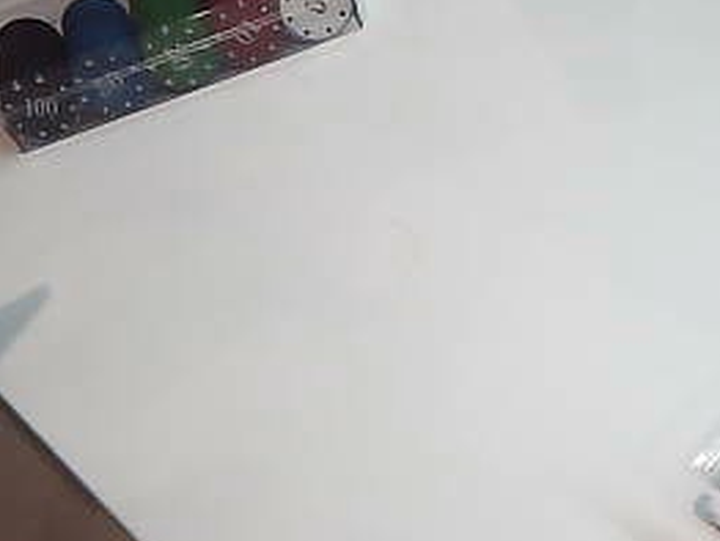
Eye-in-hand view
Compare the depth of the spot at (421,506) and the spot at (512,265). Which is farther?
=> the spot at (512,265)
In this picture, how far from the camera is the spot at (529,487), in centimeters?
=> about 48.8 centimetres
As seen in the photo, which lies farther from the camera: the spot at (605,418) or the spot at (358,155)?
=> the spot at (358,155)
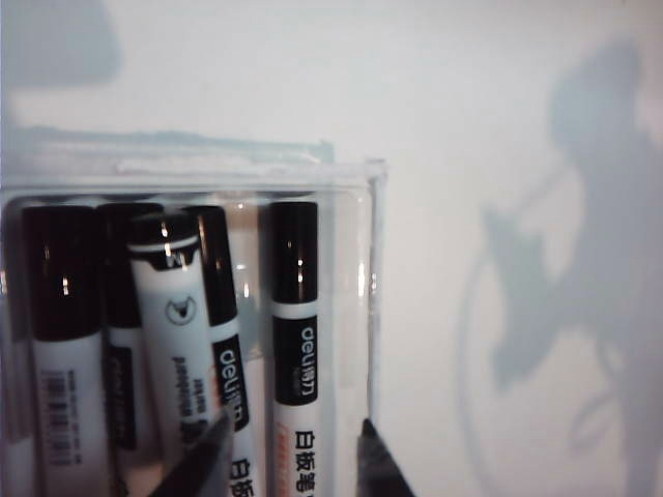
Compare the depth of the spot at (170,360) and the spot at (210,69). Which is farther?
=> the spot at (210,69)
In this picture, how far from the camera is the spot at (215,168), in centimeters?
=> about 13.8 centimetres
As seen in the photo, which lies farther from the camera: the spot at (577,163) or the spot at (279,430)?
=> the spot at (577,163)
